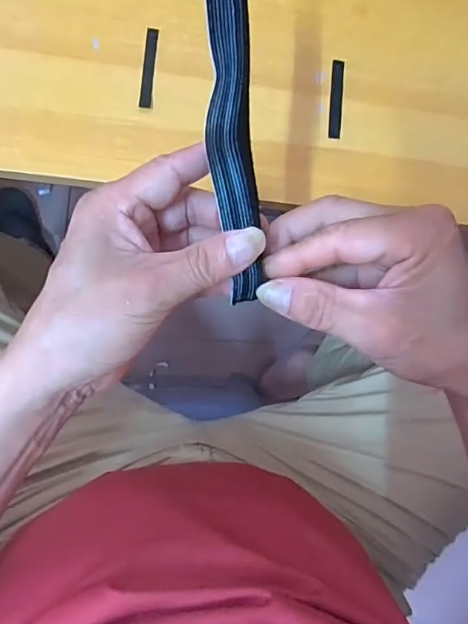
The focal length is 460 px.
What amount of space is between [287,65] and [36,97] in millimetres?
204

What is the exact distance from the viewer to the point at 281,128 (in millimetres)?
380

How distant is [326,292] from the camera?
0.223 metres

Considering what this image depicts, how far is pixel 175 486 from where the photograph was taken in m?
0.302

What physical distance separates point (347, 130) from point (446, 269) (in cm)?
22.4

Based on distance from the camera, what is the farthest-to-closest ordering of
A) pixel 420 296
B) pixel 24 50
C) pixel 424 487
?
pixel 424 487
pixel 24 50
pixel 420 296

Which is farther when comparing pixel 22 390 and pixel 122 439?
pixel 122 439

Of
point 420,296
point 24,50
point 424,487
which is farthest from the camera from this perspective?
point 424,487

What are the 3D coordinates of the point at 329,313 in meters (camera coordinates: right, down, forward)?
(0.046, 0.001, 0.221)

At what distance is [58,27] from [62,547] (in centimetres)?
37.8

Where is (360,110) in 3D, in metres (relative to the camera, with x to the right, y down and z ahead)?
(0.107, -0.170, 0.390)

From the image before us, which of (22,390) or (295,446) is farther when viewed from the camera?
(295,446)

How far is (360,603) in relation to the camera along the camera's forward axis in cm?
25.3

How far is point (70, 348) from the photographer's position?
0.684 feet

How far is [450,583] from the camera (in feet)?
2.491

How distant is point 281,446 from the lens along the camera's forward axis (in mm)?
430

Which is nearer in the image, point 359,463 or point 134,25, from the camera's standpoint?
point 134,25

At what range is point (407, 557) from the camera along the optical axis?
398 mm

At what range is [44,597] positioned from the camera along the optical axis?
0.243 metres

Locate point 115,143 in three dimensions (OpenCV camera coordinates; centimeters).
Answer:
(-9.2, -13.1, 35.9)

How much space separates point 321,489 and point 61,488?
219 millimetres
